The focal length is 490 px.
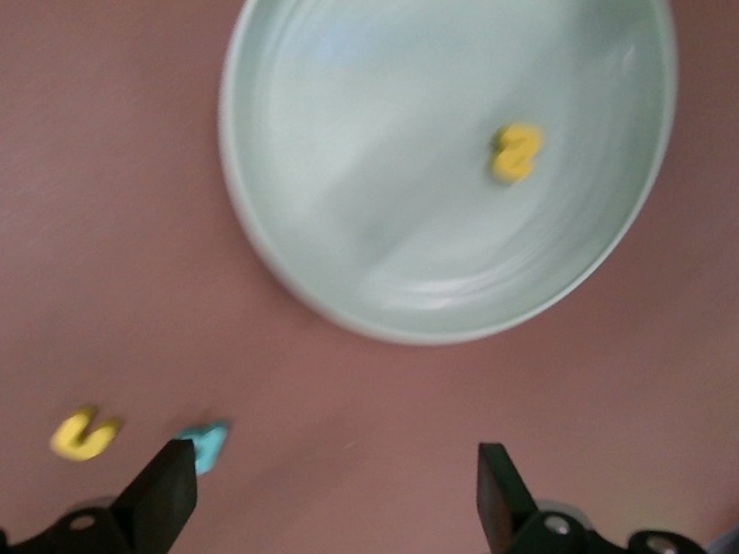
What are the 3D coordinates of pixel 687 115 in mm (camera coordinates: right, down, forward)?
(165, -84, 251)

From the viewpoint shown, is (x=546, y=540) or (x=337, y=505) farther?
(x=337, y=505)

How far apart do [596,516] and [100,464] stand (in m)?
0.335

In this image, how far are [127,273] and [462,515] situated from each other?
0.262 m

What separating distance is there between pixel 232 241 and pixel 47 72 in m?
0.100

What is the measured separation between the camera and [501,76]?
0.226 m

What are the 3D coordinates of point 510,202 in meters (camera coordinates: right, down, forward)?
(0.072, -0.038, 0.249)

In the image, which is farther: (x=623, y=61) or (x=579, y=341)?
(x=579, y=341)

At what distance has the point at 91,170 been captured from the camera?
0.214 metres

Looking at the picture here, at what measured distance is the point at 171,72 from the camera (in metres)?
0.205

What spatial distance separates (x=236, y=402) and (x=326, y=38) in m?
0.189

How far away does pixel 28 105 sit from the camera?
0.660ft

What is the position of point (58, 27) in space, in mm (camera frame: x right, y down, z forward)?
(-123, -99, 193)

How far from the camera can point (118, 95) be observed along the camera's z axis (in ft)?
0.673

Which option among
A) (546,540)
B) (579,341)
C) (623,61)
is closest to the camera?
(546,540)

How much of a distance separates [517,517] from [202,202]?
184 millimetres

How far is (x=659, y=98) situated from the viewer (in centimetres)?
22.1

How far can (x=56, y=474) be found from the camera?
268mm

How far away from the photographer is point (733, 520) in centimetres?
38.5

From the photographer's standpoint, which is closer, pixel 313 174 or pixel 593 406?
pixel 313 174

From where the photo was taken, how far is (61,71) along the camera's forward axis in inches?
7.82

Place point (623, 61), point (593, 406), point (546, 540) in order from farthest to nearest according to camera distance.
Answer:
1. point (593, 406)
2. point (623, 61)
3. point (546, 540)

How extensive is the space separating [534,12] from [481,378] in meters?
0.194
